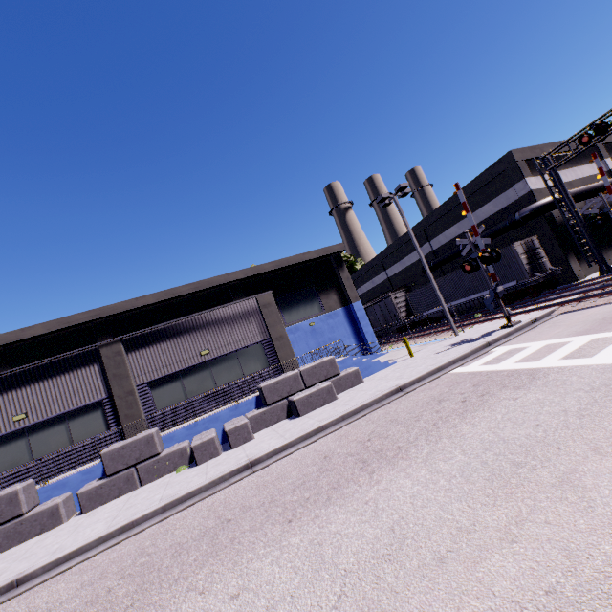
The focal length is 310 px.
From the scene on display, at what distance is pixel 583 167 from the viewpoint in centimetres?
2605

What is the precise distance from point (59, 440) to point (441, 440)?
15.9 m

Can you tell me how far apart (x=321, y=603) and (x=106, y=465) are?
37.4 ft

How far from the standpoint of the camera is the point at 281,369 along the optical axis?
15570 millimetres

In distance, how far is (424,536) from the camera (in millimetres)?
4094

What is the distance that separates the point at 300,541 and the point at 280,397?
30.0 ft

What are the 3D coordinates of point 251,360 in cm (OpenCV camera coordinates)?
(-303, 303, 1688)

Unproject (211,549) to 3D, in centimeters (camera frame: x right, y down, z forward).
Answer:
(-181, 467, 587)

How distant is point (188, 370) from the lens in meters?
15.9

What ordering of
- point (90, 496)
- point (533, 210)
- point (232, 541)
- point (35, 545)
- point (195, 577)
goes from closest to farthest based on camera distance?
point (195, 577)
point (232, 541)
point (35, 545)
point (90, 496)
point (533, 210)

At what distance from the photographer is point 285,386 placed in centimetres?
1426

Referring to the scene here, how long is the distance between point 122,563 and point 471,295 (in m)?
26.1

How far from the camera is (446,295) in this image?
89.6ft

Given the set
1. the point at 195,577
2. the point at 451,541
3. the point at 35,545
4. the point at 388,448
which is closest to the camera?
the point at 451,541

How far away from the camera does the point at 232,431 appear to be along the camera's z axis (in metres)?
12.2

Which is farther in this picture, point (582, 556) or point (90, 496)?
point (90, 496)

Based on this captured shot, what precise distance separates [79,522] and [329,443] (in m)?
8.88

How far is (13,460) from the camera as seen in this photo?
42.8 ft

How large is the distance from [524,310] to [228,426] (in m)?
16.7

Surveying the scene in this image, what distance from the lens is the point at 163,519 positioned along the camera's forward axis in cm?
827

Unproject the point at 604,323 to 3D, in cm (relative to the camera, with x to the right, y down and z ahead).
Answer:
(1016, 60, 1041)

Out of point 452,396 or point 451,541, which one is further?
point 452,396

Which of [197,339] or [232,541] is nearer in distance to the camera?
[232,541]
